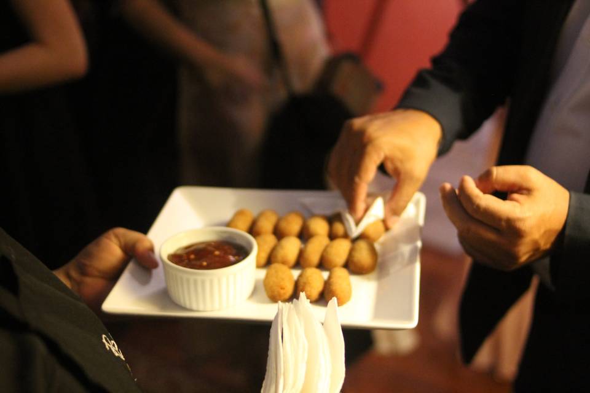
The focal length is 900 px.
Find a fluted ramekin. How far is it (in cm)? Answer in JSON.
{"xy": [211, 279], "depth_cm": 84.0}
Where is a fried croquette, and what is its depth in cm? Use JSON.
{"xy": [279, 282], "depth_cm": 87.4}
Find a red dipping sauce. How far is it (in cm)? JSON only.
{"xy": [208, 255], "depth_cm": 89.4}
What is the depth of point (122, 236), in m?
0.896
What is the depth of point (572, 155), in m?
0.889
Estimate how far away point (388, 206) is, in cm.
95.7
